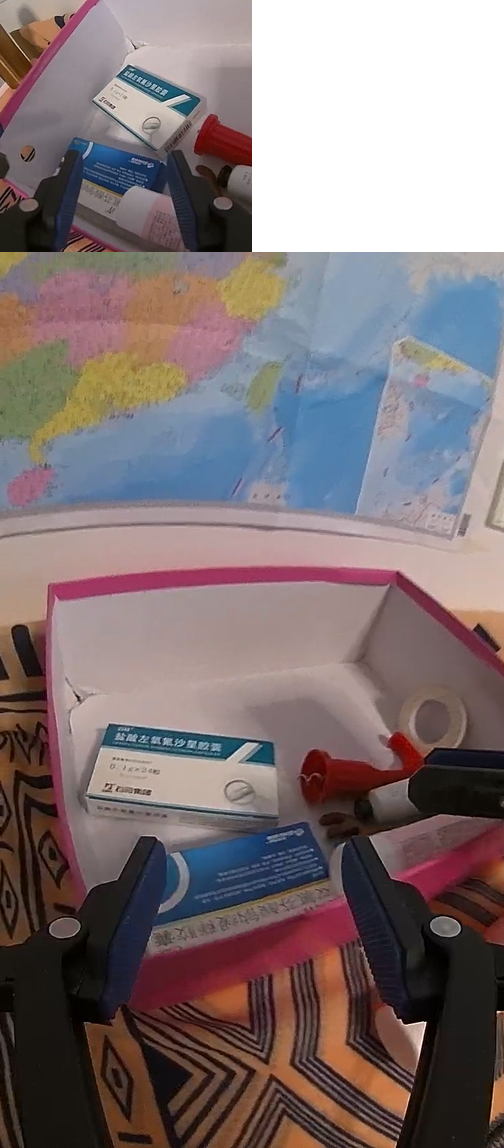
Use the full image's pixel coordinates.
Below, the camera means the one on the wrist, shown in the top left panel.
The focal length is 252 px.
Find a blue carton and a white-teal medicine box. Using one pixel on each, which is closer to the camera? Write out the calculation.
Blue carton: pixel (120, 168), depth ≈ 20.8 cm
White-teal medicine box: pixel (148, 108), depth ≈ 24.6 cm
Compare the depths: 20.8 < 24.6
Closer: blue carton
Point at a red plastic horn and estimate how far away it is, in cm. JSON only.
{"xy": [247, 147], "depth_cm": 17.0}
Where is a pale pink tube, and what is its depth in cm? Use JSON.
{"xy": [148, 217], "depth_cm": 14.3}
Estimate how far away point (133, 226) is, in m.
0.145
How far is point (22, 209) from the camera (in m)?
0.074
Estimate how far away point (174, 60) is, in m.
0.303
